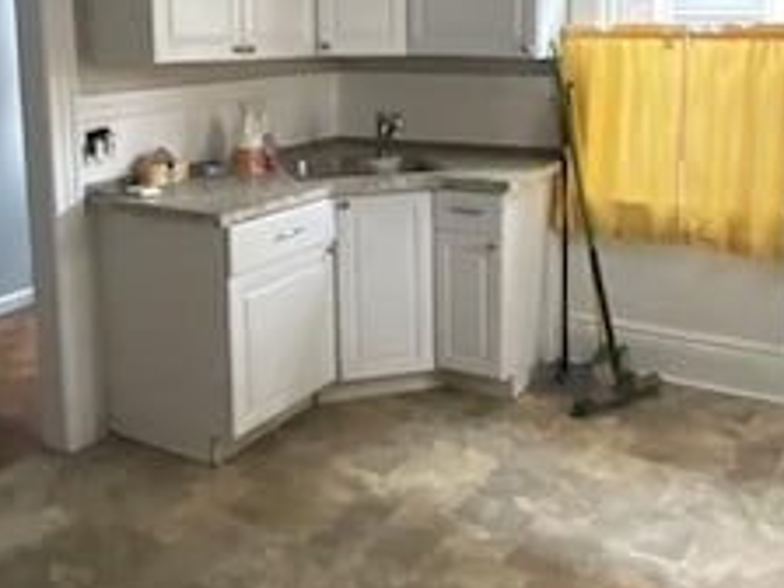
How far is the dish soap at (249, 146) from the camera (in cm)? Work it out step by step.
Edges: (253, 106), (243, 178)
Physical size ≈ 28.1 cm
Size in pixels = √((253 - 243)² + (178 - 106)²) = 73 px
Focal length ≈ 940 px
Distance from the camera = focal length · physical size / size in pixels = 940 · 28.1 / 73 = 361.8 cm
